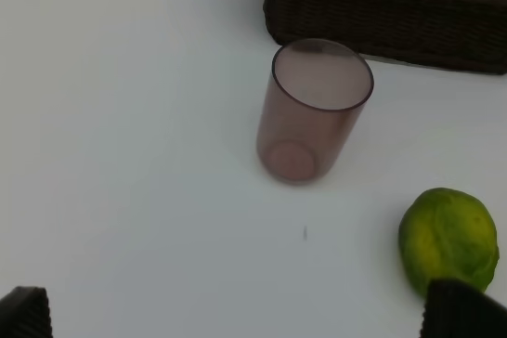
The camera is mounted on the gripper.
To grasp the mauve cup, the gripper must open about 6.4cm.
The camera is separated from the green fruit by 36.2cm.
The actual length of the mauve cup is close to 10.7cm.
Seen from the camera, the dark brown basket lies at a depth of 45.8cm.
